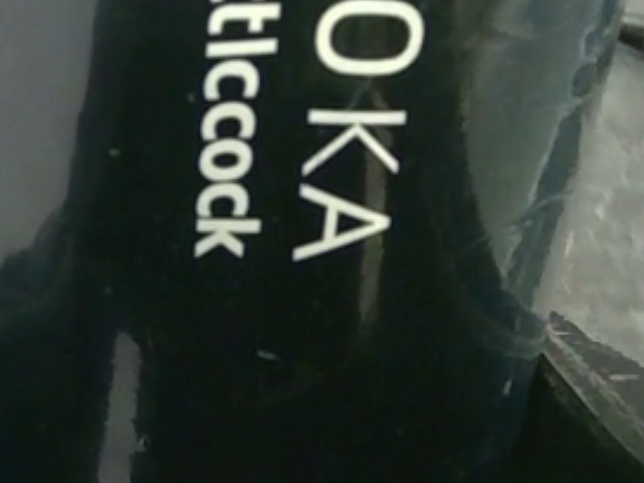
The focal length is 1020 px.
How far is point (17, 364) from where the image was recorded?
0.290 feet

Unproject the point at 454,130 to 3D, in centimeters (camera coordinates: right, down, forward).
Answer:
(1.0, -0.8, 7.8)

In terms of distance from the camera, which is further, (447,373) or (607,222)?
(607,222)

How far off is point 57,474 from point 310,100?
4.2 cm

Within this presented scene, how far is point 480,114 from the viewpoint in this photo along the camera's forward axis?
0.078m

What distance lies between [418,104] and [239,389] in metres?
0.027

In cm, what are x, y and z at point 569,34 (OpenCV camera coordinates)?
(1.9, -1.6, 8.0)

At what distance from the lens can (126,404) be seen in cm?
8.5

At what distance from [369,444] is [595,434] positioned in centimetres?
2.4

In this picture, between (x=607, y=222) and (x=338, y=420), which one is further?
(x=607, y=222)

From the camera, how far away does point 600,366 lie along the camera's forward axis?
10.9 cm

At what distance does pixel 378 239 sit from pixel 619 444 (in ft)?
0.106

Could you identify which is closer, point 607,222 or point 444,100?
point 444,100

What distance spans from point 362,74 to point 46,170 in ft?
0.086

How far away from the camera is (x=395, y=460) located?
91mm

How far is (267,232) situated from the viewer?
7.7cm

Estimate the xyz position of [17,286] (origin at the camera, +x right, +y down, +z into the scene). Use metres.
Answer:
(-0.026, 0.004, 0.085)

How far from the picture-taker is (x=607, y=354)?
0.113 metres

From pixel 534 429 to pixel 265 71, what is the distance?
0.061 metres

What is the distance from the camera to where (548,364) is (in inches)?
4.39

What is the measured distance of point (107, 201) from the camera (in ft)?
0.255
